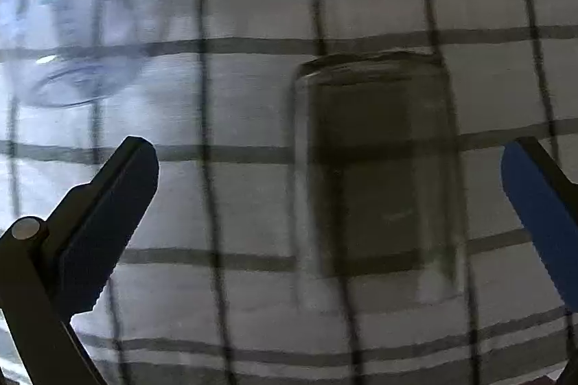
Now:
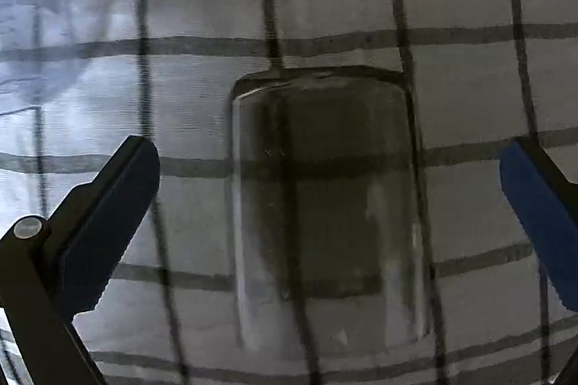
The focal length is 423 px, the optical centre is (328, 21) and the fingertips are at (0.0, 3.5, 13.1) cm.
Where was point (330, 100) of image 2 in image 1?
[376, 91]
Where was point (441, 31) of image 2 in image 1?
[466, 32]
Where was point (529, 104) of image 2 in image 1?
[546, 96]
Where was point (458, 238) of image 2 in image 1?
[490, 216]
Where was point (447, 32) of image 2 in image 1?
[471, 33]
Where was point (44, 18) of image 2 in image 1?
[104, 21]
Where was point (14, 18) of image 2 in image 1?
[74, 21]
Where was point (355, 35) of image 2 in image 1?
[392, 36]
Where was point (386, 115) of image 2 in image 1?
[425, 104]
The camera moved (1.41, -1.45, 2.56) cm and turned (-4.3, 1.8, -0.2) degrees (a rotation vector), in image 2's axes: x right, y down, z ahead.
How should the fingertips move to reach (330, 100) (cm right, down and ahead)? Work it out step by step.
In image 1: (376, 91)
Lens distortion: small
Corrected for the turn = (376, 91) rotated by (4.3, -1.8, 0.2) degrees = (362, 59)
Parallax in y = 59 − 100 = -41 px
Pixels from centre = 59 − 21 = 38 px
Depth = (focal length × move down − pixels from centre × move ahead) / parallax = (423 × (-1.45) − 38 × 2.56) / (-41) = (-613.35 − 97.28) / (-41) = -710.63 / (-41) = 17.3 cm
Right of the camera = (x − centre x) × depth / focal length = (330 − 328) × 17.3 / 423 = 0.1 cm
Down from the camera = (y − centre y) × depth / focal length = (100 − 21) × 17.3 / 423 = 3.2 cm
Offset = (right, down, depth) − fingertips = (0.1, 3.2, 17.3) − (0.0, 3.5, 13.1) = (0.1, -0.3, 4.2) cm
Would closing now pinch that exact spot? no
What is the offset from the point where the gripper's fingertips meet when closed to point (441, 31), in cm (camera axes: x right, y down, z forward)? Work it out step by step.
In image 1: (466, 32)
Lens distortion: small
Corrected for the turn = (466, 32) rotated by (4.3, -1.8, 0.2) degrees = (452, 1)
Parallax in y = 1 − 31 = -30 px
Pixels from centre = 1 − 21 = -20 px
Depth = (focal length × move down − pixels from centre × move ahead) / parallax = (423 × (-1.45) − (-20) × 2.56) / (-30) = (-613.35 − (-51.2)) / (-30) = -562.15 / (-30) = 18.7 cm
Right of the camera = (x − centre x) × depth / focal length = (441 − 328) × 18.7 / 423 = 5.0 cm
Down from the camera = (y − centre y) × depth / focal length = (31 − 21) × 18.7 / 423 = 0.4 cm
Offset = (right, down, depth) − fingertips = (5.0, 0.4, 18.7) − (0.0, 3.5, 13.1) = (5.0, -3.1, 5.6) cm
Would closing now pinch that exact spot? no
